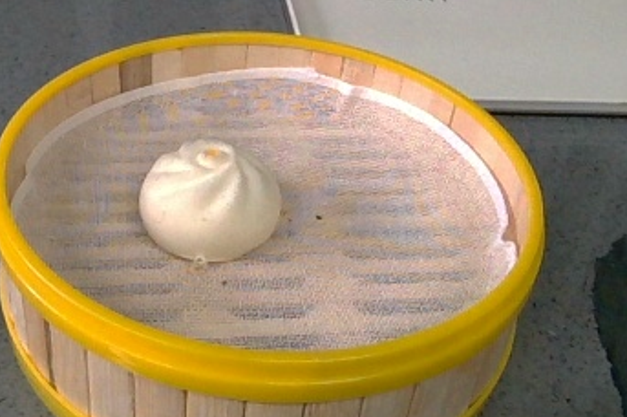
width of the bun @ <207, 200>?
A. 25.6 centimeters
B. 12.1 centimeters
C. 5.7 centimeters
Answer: C.
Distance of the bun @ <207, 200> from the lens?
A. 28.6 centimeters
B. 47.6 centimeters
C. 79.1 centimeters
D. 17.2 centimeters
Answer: A.
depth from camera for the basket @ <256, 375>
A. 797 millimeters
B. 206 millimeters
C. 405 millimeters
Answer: B.
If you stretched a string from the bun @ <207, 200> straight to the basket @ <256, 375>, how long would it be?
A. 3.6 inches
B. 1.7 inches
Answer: A.
